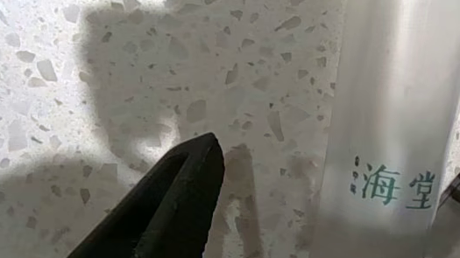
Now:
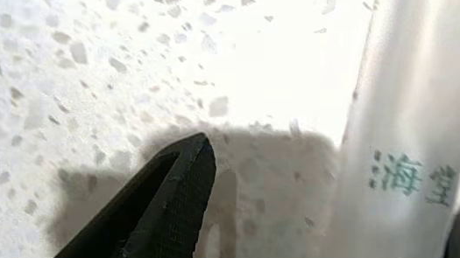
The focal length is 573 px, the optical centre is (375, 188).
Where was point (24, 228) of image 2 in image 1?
[30, 241]
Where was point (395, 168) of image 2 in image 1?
[374, 177]
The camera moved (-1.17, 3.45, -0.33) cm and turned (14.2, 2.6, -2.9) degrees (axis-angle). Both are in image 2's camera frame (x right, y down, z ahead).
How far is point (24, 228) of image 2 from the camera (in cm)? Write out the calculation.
In image 1: (30, 241)
Lens distortion: small
Without the rotation = (30, 241) rotated by (-14.2, -2.6, 2.9) degrees = (-32, 374)
Parallax in y = 374 − 228 = 146 px
Pixels from centre = 374 − 188 = 186 px
Depth = (focal length × move down − pixels from centre × move ahead) ÷ parallax = (573 × 3.45 − 186 × (-0.33)) ÷ 146 = (1976.85 − (-61.38)) ÷ 146 = 2038.23 ÷ 146 = 14.0 cm
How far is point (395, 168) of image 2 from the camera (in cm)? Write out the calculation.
In image 1: (374, 177)
Lens distortion: small
Without the rotation = (374, 177) rotated by (-14.2, -2.6, 2.9) degrees = (344, 321)
Parallax in y = 321 − 168 = 153 px
Pixels from centre = 321 − 188 = 133 px
Depth = (focal length × move down − pixels from centre × move ahead) ÷ parallax = (573 × 3.45 − 133 × (-0.33)) ÷ 153 = (1976.85 − (-43.89)) ÷ 153 = 2020.74 ÷ 153 = 13.2 cm
